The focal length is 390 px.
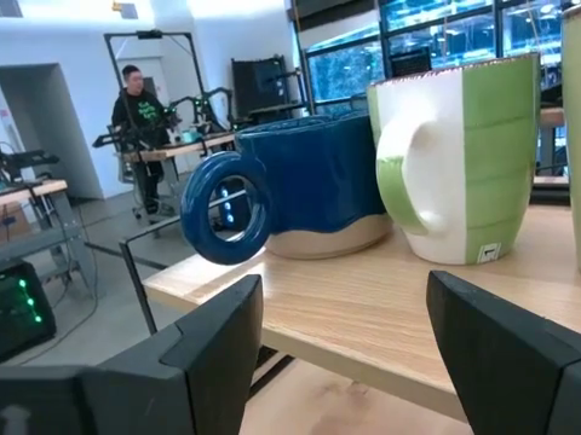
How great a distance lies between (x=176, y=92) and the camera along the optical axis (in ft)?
13.318

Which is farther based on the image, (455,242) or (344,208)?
(344,208)

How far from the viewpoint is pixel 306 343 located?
0.612ft

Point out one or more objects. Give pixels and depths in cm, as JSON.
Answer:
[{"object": "green mug", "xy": [461, 157], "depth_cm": 18.7}, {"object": "blue mug", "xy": [292, 192], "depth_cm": 24.8}]

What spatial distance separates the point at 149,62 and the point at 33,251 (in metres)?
2.376

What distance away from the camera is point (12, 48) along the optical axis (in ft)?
12.532

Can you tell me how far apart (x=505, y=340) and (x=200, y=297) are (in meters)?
0.205

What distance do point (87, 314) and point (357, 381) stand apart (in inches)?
101.19

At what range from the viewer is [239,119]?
142.00 inches

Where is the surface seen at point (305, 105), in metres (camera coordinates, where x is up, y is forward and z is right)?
(1.136, 3.994, 0.157)

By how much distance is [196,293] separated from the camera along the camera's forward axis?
25.3 cm

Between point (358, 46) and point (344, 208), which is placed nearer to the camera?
point (344, 208)

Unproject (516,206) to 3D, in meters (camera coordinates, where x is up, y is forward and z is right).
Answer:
(0.006, 0.203, 0.120)

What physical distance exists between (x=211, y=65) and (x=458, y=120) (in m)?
4.490

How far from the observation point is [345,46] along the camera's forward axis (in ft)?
14.016

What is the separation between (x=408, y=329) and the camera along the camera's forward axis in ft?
0.584

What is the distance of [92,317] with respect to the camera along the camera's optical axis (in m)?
2.319

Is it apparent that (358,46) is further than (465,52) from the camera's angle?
Yes
